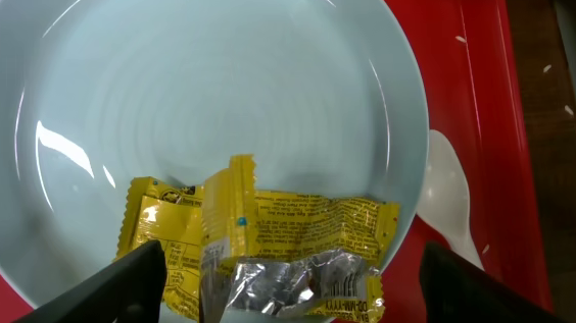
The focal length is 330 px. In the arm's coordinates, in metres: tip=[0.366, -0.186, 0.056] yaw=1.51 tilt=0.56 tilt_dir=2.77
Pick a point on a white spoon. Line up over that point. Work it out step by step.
White spoon: pixel (443, 205)
Spot straight below the gripper: (268, 222)
Gap right in the picture ~ 0.086 m
Gap up in the picture ~ 0.007 m
Picture right, in the arm's axes = (cos(yaw), sin(yaw)) = (cos(1.51), sin(1.51)) = (0.061, 0.998)
Picture up, in the arm's axes = (-sin(yaw), cos(yaw)) = (-0.998, 0.061)
Move = gap right * picture right + gap up * picture up = 0.086 * (0.061, 0.998) + 0.007 * (-0.998, 0.061) = (-0.002, 0.086) m
Goal = tip + move = (0.366, -0.186) + (-0.002, 0.086) = (0.364, -0.100) m
Distance to move = sqrt((-0.002)**2 + 0.086**2) = 0.086 m
Lined up before moving (within 0.02 m)? 0.086 >= 0.02, so no
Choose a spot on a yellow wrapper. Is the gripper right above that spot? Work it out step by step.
Yellow wrapper: pixel (159, 220)
Spot straight below the gripper: (268, 222)
Gap right in the picture ~ -0.044 m
Gap up in the picture ~ 0.003 m
Picture right, in the arm's axes = (cos(yaw), sin(yaw)) = (cos(1.51), sin(1.51)) = (0.061, 0.998)
Picture up, in the arm's axes = (-sin(yaw), cos(yaw)) = (-0.998, 0.061)
Move = gap right * picture right + gap up * picture up = -0.044 * (0.061, 0.998) + 0.003 * (-0.998, 0.061) = (-0.006, -0.044) m
Goal = tip + move = (0.366, -0.186) + (-0.006, -0.044) = (0.360, -0.230) m
Distance to move = sqrt((-0.006)**2 + (-0.044)**2) = 0.044 m
Lined up (within 0.02 m)? 0.044 >= 0.02, so no
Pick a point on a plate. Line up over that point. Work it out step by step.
Plate: pixel (162, 63)
Spot straight below the gripper: (268, 222)
Gap right in the picture ~ -0.048 m
Gap up in the picture ~ 0.071 m
Picture right, in the arm's axes = (cos(yaw), sin(yaw)) = (cos(1.51), sin(1.51)) = (0.061, 0.998)
Picture up, in the arm's axes = (-sin(yaw), cos(yaw)) = (-0.998, 0.061)
Move = gap right * picture right + gap up * picture up = -0.048 * (0.061, 0.998) + 0.071 * (-0.998, 0.061) = (-0.074, -0.044) m
Goal = tip + move = (0.366, -0.186) + (-0.074, -0.044) = (0.292, -0.230) m
Distance to move = sqrt((-0.074)**2 + (-0.044)**2) = 0.086 m
Lined up before moving (within 0.02 m)? 0.086 >= 0.02, so no
